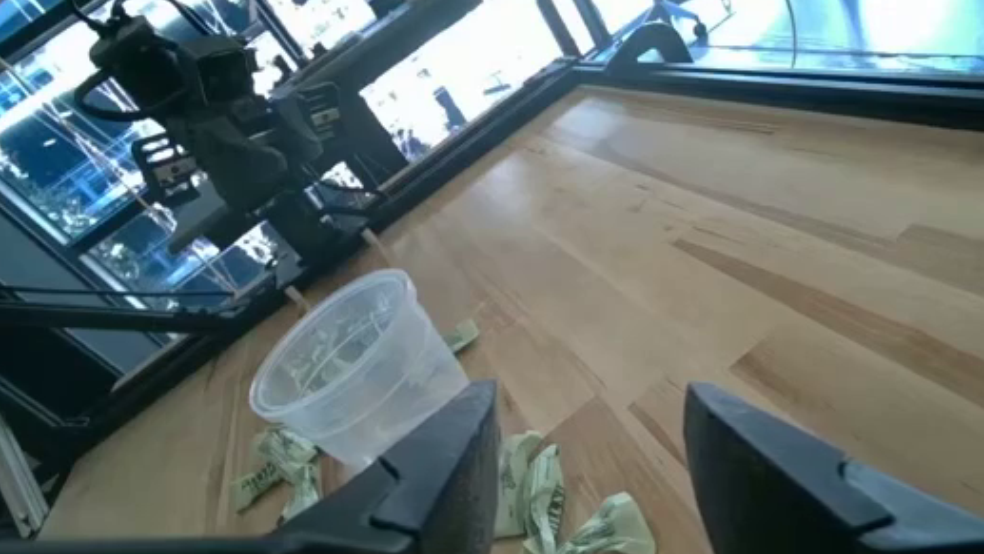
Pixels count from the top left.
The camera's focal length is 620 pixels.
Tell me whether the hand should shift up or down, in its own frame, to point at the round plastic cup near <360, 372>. Down
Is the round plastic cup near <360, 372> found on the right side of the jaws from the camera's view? No
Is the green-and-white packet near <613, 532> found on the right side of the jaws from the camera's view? Yes
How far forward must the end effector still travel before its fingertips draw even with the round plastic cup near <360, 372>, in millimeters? 155 mm
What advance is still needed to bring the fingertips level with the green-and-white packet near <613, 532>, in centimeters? 9.7 cm
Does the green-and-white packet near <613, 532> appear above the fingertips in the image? No
